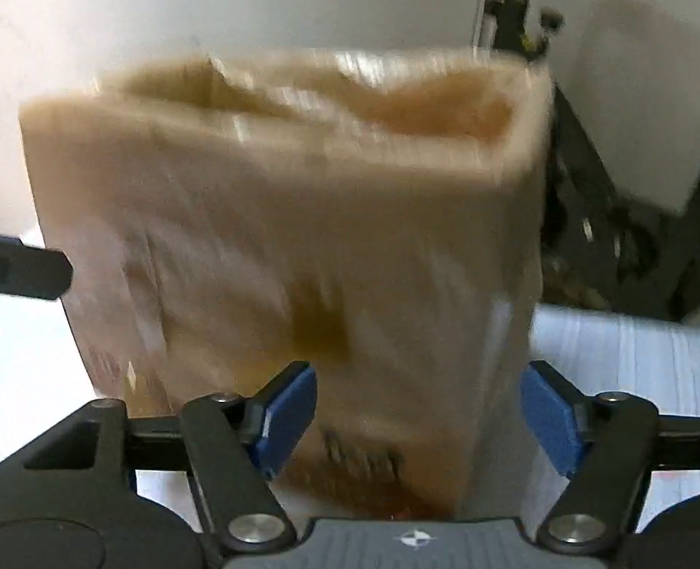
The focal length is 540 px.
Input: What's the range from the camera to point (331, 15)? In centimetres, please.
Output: 119.7 centimetres
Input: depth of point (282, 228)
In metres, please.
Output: 0.211 metres
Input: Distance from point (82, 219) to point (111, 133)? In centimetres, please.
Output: 6.7 centimetres
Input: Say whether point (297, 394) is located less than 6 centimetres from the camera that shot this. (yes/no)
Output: no
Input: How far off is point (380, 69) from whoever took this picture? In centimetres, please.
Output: 35.9 centimetres
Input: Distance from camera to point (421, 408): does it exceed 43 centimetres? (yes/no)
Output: no
